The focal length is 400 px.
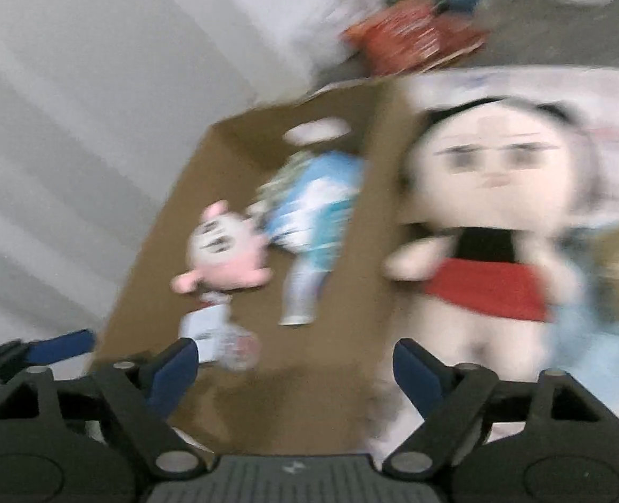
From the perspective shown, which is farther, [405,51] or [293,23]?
[293,23]

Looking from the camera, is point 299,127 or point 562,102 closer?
point 562,102

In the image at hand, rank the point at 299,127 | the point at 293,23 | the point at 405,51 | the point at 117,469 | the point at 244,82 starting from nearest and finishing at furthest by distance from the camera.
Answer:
1. the point at 117,469
2. the point at 299,127
3. the point at 405,51
4. the point at 293,23
5. the point at 244,82

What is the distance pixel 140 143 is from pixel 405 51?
916 mm

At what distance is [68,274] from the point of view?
3.610 feet

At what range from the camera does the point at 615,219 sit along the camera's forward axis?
28.5cm

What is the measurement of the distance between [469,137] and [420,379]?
232mm

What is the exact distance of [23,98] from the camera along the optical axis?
0.897m

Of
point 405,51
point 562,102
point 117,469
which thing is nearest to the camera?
point 117,469

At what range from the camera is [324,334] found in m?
0.276

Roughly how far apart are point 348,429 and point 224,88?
4.836ft

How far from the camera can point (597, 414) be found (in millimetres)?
62

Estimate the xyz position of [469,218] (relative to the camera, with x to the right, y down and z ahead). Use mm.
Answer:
(117, -24, 276)

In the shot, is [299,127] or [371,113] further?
[299,127]

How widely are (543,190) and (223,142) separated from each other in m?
0.426

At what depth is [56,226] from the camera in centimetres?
105.0

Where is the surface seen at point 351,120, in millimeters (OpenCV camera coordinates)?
(48, -149, 437)

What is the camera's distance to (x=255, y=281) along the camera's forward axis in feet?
1.497

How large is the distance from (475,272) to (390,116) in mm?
161

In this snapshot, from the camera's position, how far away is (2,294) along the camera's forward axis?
0.941 metres

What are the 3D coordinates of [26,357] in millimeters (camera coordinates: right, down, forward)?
(-210, 79, 236)

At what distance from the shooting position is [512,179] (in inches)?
10.02

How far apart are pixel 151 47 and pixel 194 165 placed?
102.4 cm
